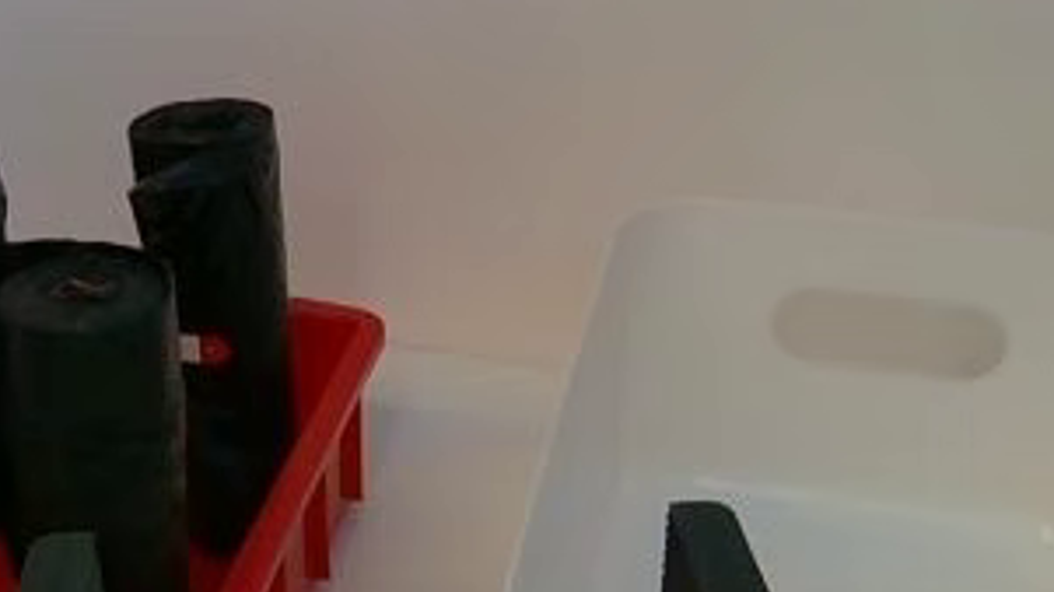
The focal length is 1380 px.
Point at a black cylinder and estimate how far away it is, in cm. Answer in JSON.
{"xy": [204, 155], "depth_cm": 42.8}
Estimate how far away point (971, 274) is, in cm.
47.6
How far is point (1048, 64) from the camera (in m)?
0.503
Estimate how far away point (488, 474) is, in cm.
53.9
